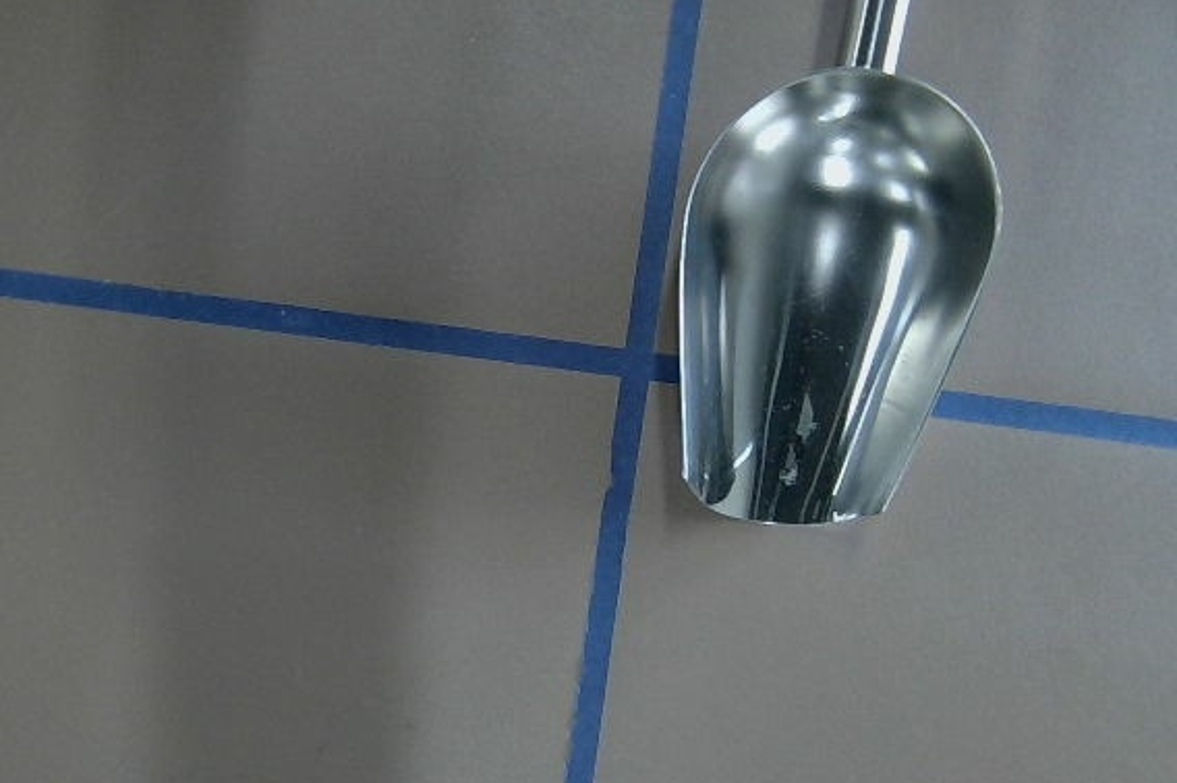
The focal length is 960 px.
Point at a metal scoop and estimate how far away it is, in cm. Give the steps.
Pixel: (842, 212)
Endpoints: (747, 519), (905, 19)
Apparent span = sqrt((905 - 747)**2 + (519 - 19)**2) = 524 px
True span ~ 16.5 cm
Distance from the camera = focal length * true span / apparent span = 960 * 16.5 / 524 = 30.2 cm
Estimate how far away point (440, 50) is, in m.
0.336
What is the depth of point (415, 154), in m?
0.337
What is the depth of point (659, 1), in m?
0.335
